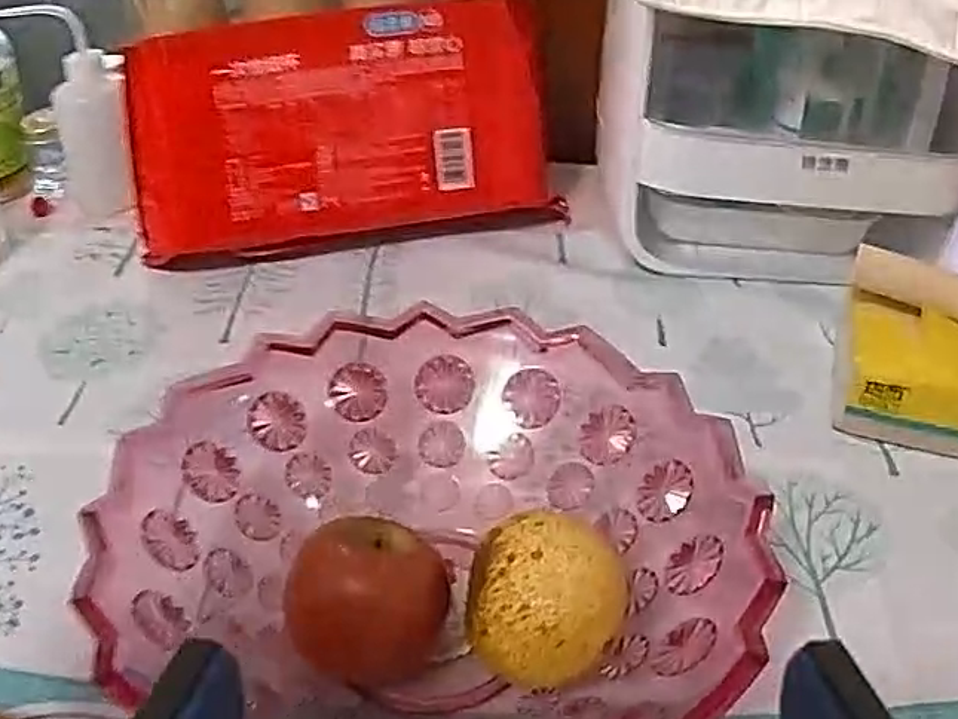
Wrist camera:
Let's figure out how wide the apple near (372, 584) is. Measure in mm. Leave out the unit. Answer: 63
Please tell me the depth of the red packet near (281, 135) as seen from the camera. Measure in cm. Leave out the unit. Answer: 56.4
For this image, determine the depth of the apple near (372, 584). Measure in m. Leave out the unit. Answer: 0.336
